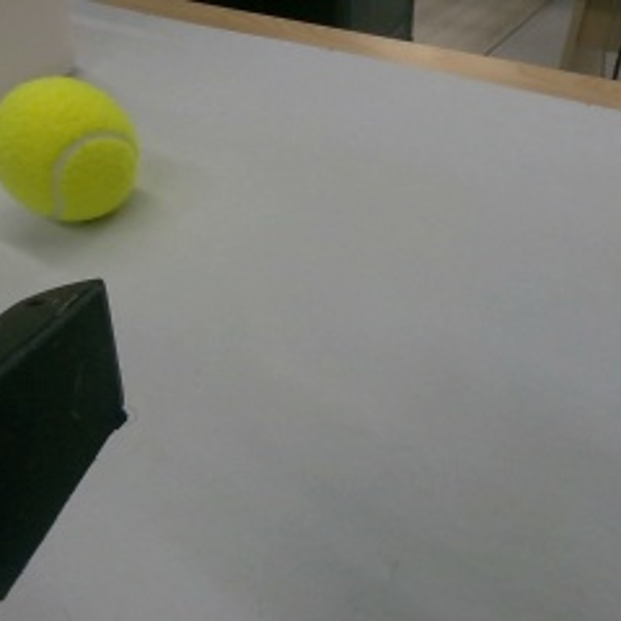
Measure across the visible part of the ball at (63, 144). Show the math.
Real size ≈ 6.4 cm
Edge pixels: (63, 78), (63, 221)
Size in pixels = 221 - 78 = 143 px
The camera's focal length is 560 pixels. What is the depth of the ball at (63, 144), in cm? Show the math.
Distance from the camera = focal length · real size / size in pixels = 560 · 6.4 / 143 = 25.1 cm
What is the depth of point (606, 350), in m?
0.221
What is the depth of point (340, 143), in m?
0.342
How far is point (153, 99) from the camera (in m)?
0.390
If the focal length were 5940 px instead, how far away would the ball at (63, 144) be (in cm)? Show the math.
Distance from the camera = focal length · real size / size in pixels = 5940 · 6.4 / 143 = 265.8 cm
